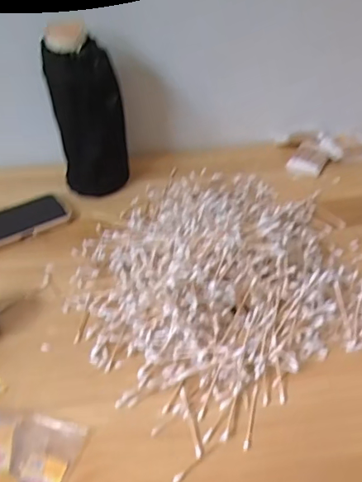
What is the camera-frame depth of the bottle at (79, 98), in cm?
74.0
